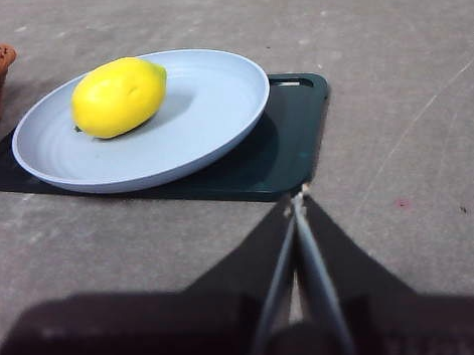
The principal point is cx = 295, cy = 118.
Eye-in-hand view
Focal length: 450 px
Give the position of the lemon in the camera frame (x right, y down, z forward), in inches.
(-5.2, -0.7, 13.5)
